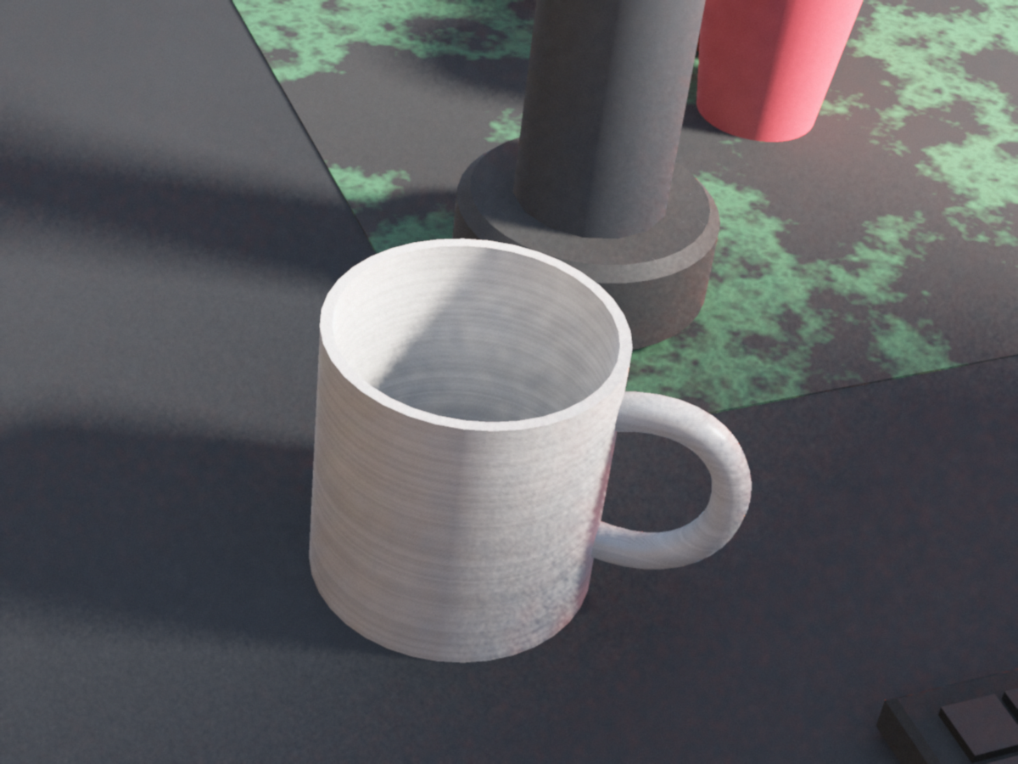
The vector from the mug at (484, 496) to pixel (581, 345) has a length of 0.06 m.
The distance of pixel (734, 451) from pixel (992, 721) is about 0.09 m.
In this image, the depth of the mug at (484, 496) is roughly 0.44 m.
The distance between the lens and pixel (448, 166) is 0.66 m.
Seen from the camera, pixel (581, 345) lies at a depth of 0.48 m.
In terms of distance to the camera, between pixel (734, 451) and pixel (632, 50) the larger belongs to pixel (632, 50).
